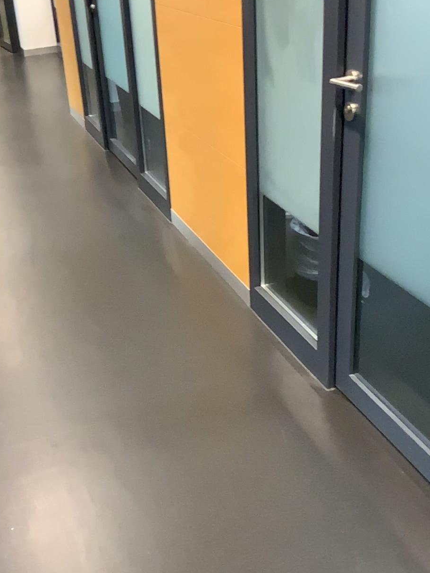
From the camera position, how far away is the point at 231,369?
2.65m

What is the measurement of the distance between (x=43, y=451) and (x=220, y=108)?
1447 millimetres

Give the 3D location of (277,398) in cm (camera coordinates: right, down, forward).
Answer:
(20, 37, 249)

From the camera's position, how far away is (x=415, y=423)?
89.7 inches

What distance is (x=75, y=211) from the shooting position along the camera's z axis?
417cm

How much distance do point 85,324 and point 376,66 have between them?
157 centimetres

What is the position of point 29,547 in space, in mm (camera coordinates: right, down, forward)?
(-484, 680, 1929)

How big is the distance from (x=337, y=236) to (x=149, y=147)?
202 cm

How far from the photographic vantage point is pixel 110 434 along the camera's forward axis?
92.8 inches

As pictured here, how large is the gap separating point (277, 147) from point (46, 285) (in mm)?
1332

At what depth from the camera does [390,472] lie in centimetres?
214

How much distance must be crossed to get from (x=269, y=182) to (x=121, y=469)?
110 centimetres

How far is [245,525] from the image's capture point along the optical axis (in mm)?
1977

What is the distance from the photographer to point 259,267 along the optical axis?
299 cm

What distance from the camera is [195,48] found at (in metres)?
3.07

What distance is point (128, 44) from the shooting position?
160 inches

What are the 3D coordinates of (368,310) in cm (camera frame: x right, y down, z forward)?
(60, 9, 298)
